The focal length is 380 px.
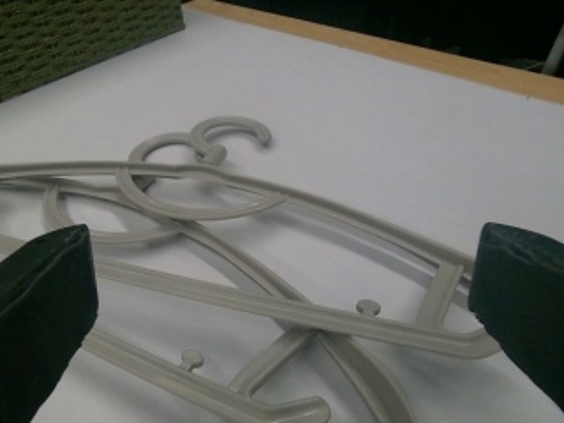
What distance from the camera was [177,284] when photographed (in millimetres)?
183

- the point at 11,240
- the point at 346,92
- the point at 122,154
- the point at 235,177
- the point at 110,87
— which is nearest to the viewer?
the point at 11,240

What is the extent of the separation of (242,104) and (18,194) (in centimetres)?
20.5

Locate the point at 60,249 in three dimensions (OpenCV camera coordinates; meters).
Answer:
(-0.042, 0.007, 0.070)

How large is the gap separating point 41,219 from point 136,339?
5.07 inches

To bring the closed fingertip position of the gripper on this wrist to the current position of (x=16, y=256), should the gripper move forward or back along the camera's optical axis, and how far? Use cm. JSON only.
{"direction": "back", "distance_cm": 4.5}

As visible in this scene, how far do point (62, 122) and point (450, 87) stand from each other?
1.214 feet

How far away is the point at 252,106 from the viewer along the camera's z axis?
0.359m

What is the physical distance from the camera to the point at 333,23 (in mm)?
1579

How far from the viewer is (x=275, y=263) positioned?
8.80 inches

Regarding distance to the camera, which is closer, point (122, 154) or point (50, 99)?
point (122, 154)

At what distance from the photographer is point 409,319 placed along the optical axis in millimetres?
197

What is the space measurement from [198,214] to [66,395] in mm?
114

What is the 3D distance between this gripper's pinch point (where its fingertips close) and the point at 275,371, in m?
0.085

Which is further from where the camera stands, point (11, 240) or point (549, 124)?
point (549, 124)

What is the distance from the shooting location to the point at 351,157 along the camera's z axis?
0.297 metres

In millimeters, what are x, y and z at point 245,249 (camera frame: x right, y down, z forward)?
(-22, 23, 231)

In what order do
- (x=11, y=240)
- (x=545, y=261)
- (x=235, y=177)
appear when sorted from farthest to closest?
(x=235, y=177) → (x=11, y=240) → (x=545, y=261)

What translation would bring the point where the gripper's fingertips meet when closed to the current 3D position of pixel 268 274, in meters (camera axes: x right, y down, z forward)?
(-0.006, 0.027, 0.092)

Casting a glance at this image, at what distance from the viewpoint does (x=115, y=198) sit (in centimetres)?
25.7

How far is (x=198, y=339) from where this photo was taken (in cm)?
18.8

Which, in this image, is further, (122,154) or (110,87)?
(110,87)

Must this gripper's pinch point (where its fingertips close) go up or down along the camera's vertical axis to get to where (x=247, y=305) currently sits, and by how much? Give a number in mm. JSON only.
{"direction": "down", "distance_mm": 36}

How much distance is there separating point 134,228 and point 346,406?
6.46 inches

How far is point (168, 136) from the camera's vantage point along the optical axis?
316 mm

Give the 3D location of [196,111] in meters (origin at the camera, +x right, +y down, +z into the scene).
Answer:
(-0.081, -0.094, 0.356)

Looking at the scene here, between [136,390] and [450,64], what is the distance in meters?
0.460
